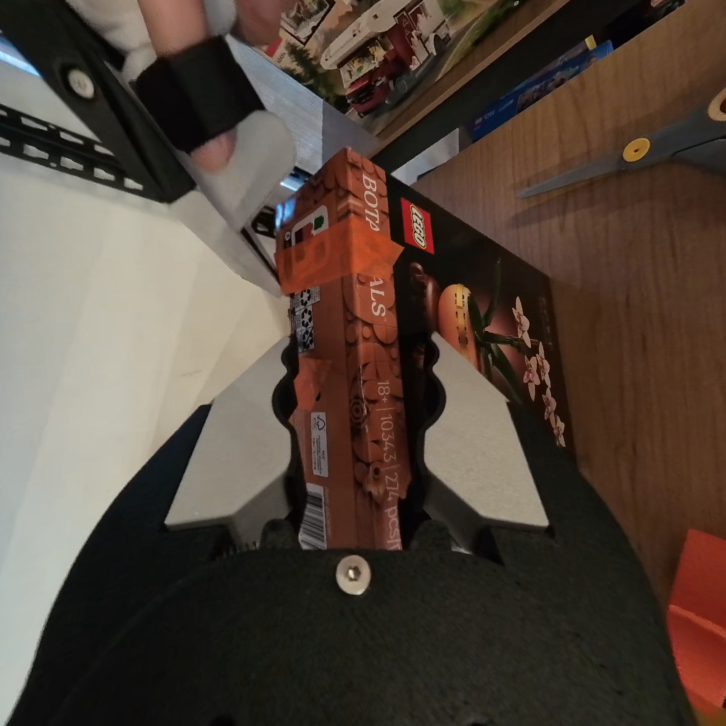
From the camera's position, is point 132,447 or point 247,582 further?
point 132,447

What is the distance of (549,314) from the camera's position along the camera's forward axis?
0.286 meters

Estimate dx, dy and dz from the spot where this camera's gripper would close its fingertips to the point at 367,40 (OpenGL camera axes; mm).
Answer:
(6, 367, -208)

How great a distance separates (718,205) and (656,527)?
0.248m

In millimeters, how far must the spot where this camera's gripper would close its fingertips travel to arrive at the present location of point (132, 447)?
430

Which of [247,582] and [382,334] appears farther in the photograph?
[382,334]

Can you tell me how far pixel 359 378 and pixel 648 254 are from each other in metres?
0.286

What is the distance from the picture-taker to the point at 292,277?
0.158 metres

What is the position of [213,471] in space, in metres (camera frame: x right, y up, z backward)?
(-0.035, -0.026, -0.072)

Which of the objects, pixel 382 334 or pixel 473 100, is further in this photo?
pixel 473 100

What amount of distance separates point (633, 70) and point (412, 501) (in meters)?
0.399

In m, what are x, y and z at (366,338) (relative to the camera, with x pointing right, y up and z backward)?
(0.001, 0.010, -0.127)

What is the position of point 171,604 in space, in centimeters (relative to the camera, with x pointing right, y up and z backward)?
(-2.9, -3.7, -4.7)

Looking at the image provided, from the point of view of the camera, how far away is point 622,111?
0.267 metres

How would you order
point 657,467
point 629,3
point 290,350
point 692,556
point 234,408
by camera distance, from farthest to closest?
point 629,3
point 657,467
point 692,556
point 290,350
point 234,408

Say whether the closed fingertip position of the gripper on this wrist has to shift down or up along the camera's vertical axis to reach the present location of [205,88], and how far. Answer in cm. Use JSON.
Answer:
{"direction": "up", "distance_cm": 8.3}

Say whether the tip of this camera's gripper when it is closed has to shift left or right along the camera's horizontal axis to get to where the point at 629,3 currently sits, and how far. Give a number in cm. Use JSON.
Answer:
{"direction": "right", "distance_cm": 27.1}

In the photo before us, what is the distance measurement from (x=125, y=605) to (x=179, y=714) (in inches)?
0.83

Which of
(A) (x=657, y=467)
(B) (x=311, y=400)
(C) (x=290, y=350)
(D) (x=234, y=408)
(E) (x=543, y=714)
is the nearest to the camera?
(E) (x=543, y=714)

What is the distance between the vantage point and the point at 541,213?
0.315 meters

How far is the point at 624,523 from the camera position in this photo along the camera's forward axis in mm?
258

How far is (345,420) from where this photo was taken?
12.9 cm

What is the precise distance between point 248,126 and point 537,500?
0.161 m

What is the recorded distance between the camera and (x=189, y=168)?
0.403 ft

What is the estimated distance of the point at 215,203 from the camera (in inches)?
5.18

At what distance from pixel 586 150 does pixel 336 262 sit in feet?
1.019

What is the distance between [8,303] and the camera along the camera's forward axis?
0.345 m
